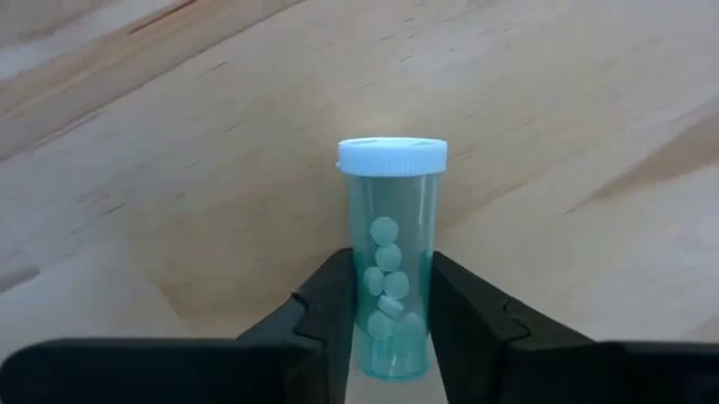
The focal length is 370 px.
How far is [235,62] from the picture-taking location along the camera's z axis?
98 millimetres

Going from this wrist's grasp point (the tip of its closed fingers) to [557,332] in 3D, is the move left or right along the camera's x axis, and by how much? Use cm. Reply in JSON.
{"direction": "right", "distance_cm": 2.3}

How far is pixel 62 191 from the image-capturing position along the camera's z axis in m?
0.096

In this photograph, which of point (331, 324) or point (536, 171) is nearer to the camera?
point (331, 324)

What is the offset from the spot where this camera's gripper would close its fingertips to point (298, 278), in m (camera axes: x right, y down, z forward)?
(-0.030, 0.004, 0.002)

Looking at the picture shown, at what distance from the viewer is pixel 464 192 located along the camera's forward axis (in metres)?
0.116

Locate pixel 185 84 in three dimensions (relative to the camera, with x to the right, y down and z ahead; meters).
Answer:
(-0.047, -0.032, 0.097)

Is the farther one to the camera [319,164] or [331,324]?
[319,164]

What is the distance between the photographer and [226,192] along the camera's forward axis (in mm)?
104

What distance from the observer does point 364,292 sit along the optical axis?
0.307ft

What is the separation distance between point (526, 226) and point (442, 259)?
43 mm

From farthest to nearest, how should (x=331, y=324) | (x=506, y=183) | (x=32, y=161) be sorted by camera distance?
(x=506, y=183), (x=32, y=161), (x=331, y=324)

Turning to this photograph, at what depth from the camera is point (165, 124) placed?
3.84 inches

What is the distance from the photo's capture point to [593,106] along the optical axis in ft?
0.391

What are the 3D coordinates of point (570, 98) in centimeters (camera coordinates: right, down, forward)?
(6.8, -3.5, 11.7)

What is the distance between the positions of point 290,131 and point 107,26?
2.05 inches

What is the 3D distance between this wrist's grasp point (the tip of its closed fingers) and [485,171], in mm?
43

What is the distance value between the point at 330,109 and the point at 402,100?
2.2 centimetres

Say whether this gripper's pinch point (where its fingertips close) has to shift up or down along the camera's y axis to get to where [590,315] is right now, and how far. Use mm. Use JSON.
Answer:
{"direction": "down", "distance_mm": 22}

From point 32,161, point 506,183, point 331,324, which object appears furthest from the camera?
point 506,183

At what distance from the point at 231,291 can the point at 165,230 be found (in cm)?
2.6

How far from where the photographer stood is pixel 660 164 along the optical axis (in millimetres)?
128

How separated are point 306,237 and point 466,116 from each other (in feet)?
0.202

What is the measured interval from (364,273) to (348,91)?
0.169 ft

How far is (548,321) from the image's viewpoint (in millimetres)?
66

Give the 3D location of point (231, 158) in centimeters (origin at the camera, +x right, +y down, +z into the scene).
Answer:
(-3.7, -1.3, 10.2)
